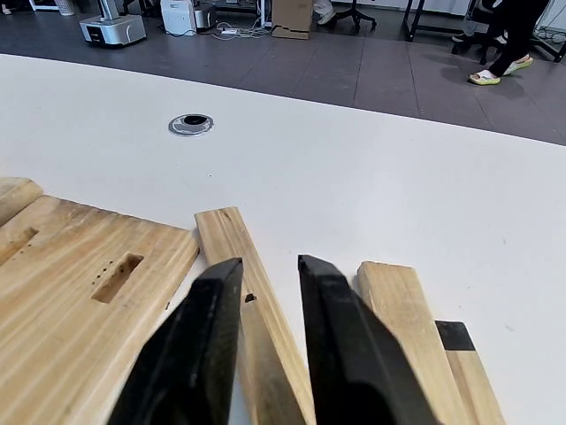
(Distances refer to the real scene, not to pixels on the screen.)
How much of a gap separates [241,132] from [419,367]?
28.4cm

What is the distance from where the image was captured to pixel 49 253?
17.0cm

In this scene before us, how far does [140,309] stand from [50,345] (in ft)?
0.14

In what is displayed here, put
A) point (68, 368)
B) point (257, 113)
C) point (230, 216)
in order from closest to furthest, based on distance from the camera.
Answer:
point (68, 368) → point (230, 216) → point (257, 113)

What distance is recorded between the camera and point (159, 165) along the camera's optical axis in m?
0.28

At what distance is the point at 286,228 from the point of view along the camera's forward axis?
22.3 centimetres

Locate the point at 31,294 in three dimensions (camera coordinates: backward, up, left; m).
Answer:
(-0.152, -0.032, 0.140)

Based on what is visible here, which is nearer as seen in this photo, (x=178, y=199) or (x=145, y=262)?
(x=145, y=262)

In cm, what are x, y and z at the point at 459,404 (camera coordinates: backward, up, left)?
(-12.6, -7.9, -8.6)

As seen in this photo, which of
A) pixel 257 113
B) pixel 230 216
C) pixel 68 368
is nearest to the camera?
pixel 68 368

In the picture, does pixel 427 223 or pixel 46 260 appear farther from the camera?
pixel 427 223

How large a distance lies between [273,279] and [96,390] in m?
0.11

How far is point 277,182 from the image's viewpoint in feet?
0.85

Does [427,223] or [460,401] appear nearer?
[460,401]

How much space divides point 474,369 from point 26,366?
221mm

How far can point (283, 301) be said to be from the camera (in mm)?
183

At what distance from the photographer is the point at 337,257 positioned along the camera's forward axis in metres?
0.21

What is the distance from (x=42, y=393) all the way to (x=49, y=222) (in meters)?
0.12

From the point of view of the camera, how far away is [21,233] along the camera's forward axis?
180 mm

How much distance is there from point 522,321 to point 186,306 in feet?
0.71

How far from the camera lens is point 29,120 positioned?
33.3cm

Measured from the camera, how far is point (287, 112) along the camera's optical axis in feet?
1.13

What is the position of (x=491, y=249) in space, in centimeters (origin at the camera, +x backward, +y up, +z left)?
(-21.4, -1.0, -17.0)
